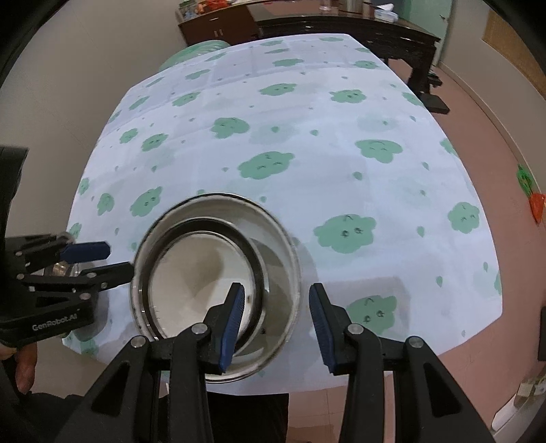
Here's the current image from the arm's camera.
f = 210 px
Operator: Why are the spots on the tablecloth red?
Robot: The spots on the tablecloth are actually green, on a white background.
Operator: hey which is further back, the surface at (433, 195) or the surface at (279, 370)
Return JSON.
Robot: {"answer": "surface at (433, 195)"}
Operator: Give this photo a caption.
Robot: A black gripper reaches toward stacked round metal dishes on a cloth-covered table.
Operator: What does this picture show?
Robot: A wrist or gripper camera looks down through a fisheye lens at a table with a patterned cloth and nested round metal dishes, with black gripper parts in the foreground.
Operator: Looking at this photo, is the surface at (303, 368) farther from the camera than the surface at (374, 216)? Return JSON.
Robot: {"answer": false}
